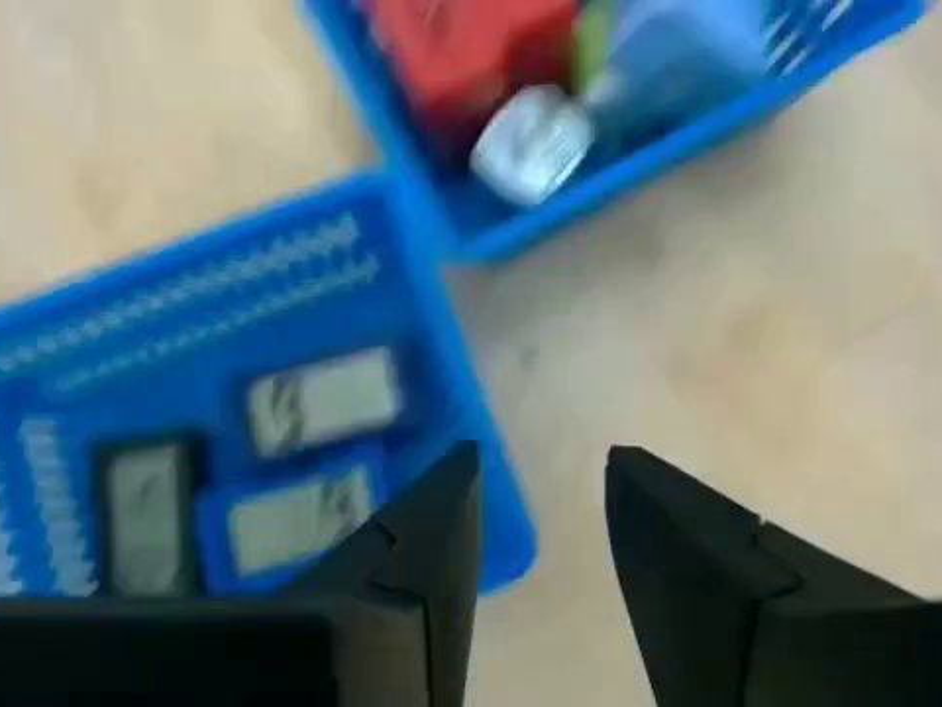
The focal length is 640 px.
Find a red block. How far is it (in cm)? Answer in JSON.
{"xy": [470, 48], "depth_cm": 18.2}
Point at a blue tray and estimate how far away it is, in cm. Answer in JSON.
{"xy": [112, 360], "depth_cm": 21.0}
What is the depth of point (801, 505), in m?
0.205
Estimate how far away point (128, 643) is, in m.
0.035
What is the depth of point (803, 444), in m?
0.208
